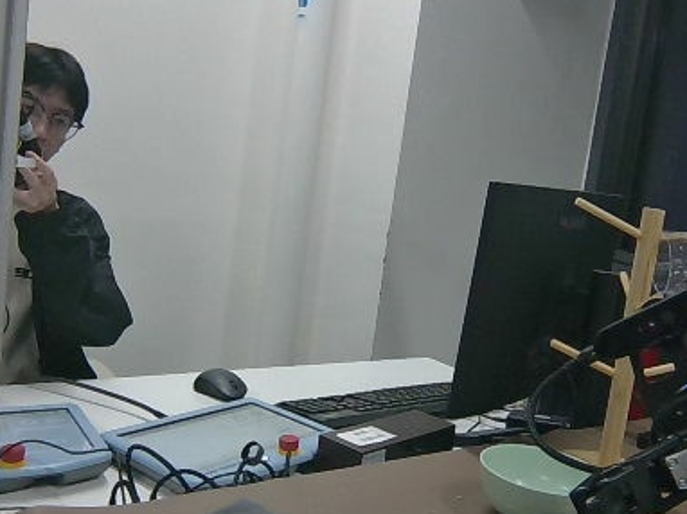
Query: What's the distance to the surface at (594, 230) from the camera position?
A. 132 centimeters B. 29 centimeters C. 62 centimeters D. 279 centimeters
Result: A
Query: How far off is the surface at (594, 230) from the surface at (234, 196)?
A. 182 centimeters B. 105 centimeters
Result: A
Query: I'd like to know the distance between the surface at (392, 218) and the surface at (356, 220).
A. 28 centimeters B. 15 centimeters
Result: B
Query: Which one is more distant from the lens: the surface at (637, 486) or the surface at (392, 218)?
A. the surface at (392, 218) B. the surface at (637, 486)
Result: A
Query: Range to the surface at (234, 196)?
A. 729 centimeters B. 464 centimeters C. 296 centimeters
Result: C
